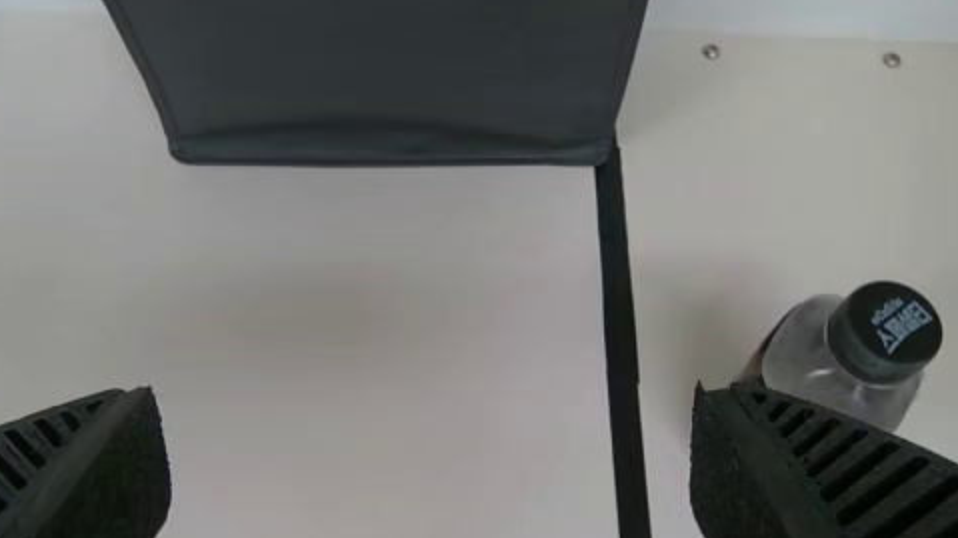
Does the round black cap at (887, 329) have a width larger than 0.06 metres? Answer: No
